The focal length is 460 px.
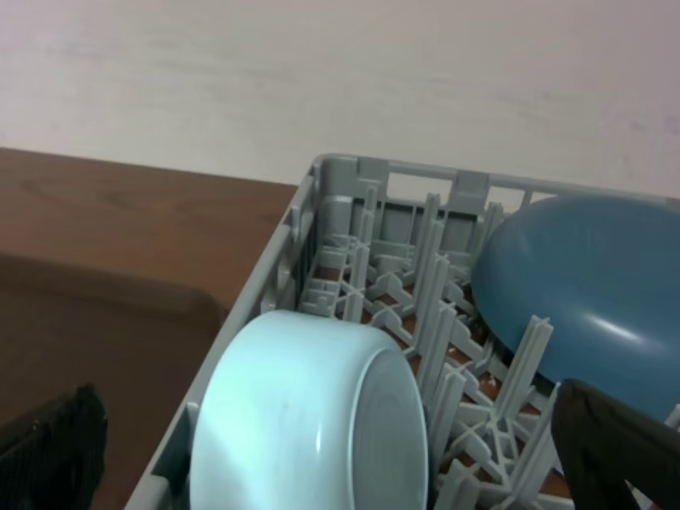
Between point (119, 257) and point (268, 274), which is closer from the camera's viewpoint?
point (268, 274)

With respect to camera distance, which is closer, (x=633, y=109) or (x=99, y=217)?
(x=99, y=217)

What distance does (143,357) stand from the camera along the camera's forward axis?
32.4 cm

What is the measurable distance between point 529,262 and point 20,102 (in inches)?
26.27

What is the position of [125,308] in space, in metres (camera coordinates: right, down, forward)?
(-0.176, 0.043, 0.367)

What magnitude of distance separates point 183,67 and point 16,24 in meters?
0.222

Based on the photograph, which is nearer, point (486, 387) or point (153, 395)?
point (153, 395)

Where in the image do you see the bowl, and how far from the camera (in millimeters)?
[310,424], 145 millimeters

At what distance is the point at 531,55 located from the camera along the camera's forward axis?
0.520 metres

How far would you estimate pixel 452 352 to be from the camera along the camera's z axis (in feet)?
1.194

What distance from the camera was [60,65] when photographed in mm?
573

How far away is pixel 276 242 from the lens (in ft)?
0.942

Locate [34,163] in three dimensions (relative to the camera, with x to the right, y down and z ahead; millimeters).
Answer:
(-413, -123, 598)

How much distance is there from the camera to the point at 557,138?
1.831 feet

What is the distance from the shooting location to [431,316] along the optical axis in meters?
0.332

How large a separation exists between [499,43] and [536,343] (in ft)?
1.267

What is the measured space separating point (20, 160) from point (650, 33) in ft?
2.567

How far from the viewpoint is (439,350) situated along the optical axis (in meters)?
0.276
